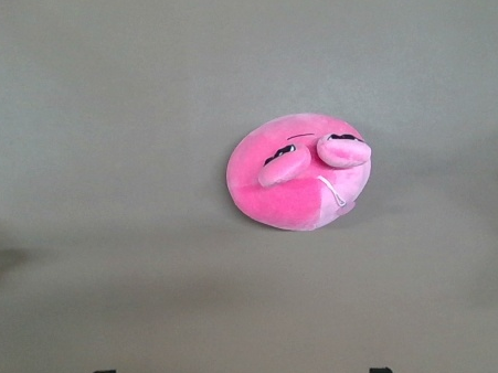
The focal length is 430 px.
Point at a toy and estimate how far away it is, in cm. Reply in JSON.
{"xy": [299, 169], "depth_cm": 49.8}
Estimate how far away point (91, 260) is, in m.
0.659
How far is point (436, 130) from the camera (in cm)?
63.6
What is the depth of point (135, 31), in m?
0.608
